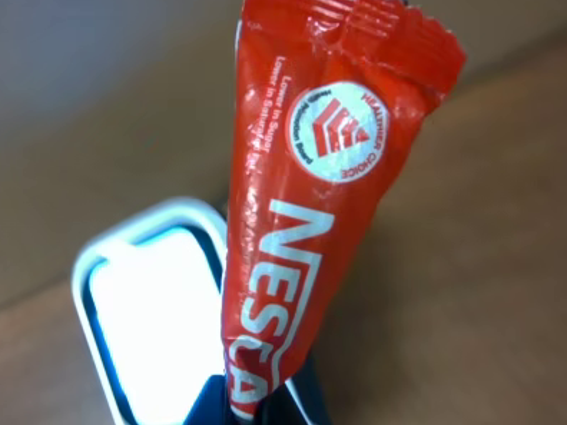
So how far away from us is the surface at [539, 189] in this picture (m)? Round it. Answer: It's roughly 0.23 m from the lens.
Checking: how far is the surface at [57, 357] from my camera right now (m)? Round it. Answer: 0.32 m from the camera.
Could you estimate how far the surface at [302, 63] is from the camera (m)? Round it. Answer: About 0.06 m.
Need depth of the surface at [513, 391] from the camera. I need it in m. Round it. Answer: Depth: 0.21 m.
